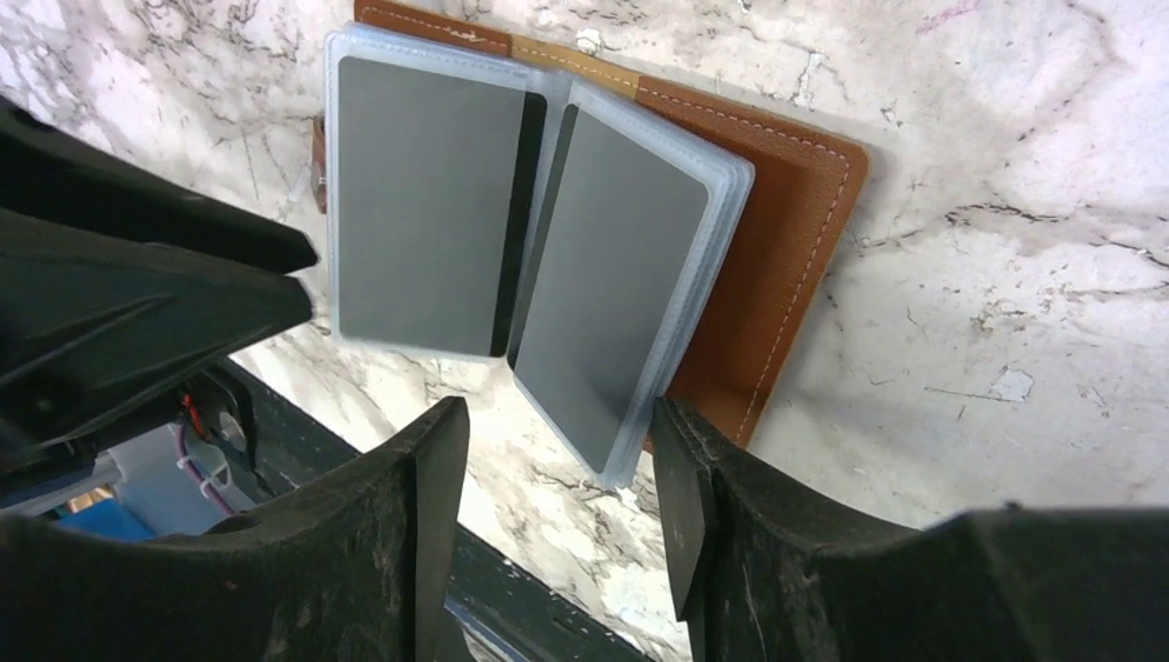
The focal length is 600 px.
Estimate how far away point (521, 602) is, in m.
0.280
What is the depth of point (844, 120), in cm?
12.9
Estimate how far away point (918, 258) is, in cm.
13.0
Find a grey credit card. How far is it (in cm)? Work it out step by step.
Position in the image: (432, 178)
Endpoints: (338, 195), (526, 226)
Apparent size = √((526 - 338)² + (226 - 195)²) = 191 px
Real size ≈ 5.4 cm
Depth = focal length × real size / apparent size = 600 × 5.4 / 191 = 17.0 cm
